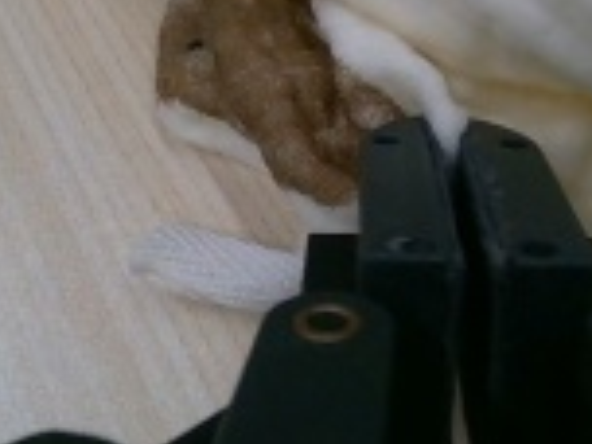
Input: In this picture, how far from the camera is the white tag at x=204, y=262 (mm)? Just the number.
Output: 122
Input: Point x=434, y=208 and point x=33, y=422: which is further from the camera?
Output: point x=33, y=422
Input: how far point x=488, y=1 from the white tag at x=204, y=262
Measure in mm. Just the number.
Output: 53
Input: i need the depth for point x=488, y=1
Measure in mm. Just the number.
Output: 102
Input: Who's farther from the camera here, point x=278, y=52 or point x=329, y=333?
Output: point x=278, y=52
